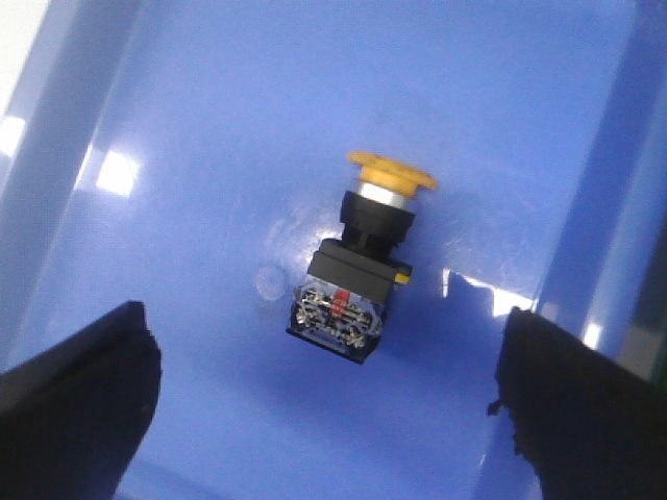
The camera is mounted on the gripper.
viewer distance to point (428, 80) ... 233mm
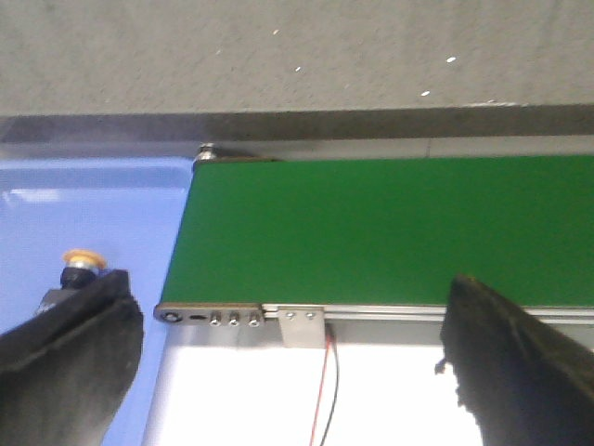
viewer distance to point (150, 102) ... 461mm
